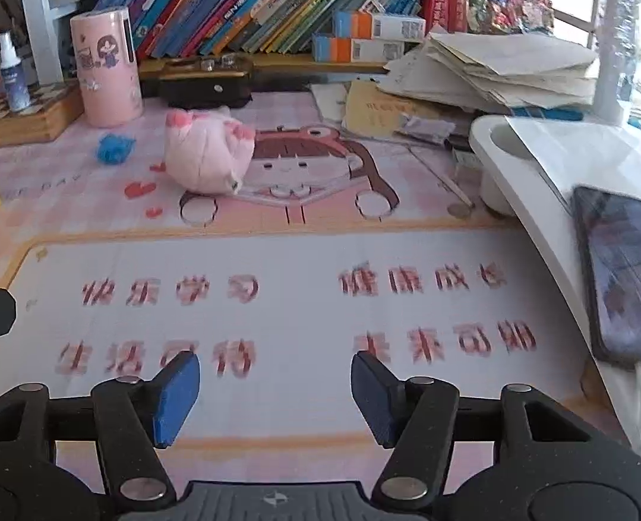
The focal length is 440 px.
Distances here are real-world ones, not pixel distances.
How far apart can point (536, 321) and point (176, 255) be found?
0.288 meters

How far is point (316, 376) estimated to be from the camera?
0.267 metres

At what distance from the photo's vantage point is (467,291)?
12.95 inches

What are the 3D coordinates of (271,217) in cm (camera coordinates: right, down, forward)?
(-4.3, -3.8, 39.1)

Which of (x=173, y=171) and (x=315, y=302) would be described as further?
(x=173, y=171)

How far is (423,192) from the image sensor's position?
435 millimetres

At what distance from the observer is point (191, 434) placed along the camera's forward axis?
0.755ft

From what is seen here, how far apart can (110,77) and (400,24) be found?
44.4 cm

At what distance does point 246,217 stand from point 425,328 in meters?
0.185

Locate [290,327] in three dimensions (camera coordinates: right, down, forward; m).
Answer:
(-0.020, 0.045, 0.297)

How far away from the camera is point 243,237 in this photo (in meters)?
0.367

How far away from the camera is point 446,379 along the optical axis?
269 mm

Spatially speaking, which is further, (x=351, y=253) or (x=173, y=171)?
(x=173, y=171)

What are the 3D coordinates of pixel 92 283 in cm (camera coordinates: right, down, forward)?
(-17.7, 1.8, 31.6)

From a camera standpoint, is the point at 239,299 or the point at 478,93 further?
the point at 478,93

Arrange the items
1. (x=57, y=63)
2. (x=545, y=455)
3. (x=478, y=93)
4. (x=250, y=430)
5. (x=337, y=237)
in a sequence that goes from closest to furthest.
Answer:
(x=545, y=455) → (x=250, y=430) → (x=337, y=237) → (x=478, y=93) → (x=57, y=63)

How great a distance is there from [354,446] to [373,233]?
0.642ft

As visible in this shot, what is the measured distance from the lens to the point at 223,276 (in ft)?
1.086

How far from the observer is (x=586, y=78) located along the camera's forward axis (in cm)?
45.9

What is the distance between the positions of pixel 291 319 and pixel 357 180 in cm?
19.9

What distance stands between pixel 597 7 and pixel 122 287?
32.03 inches

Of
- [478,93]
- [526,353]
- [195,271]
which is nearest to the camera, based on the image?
[526,353]

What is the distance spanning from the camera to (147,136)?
0.518m
